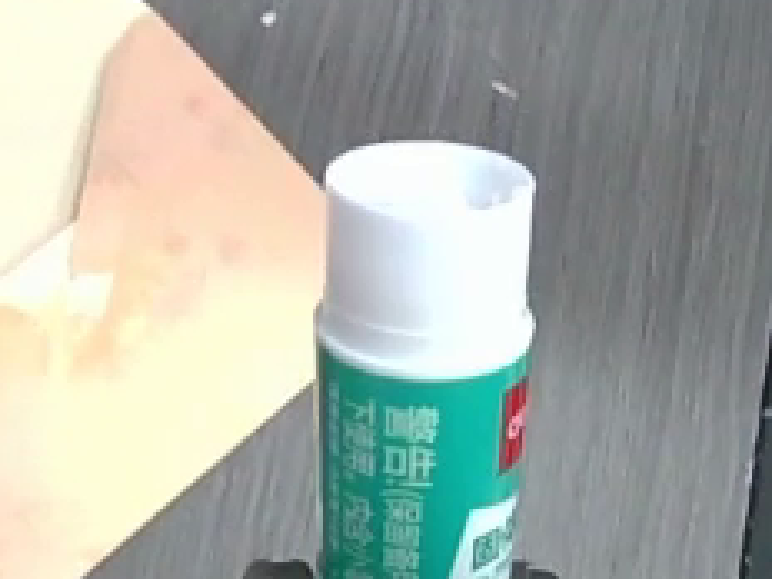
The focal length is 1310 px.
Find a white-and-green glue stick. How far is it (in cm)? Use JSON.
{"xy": [427, 327], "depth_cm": 10.6}
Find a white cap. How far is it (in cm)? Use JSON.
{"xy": [427, 214], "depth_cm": 10.2}
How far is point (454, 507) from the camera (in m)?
0.115
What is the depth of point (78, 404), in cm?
34.2
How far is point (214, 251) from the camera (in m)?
0.361
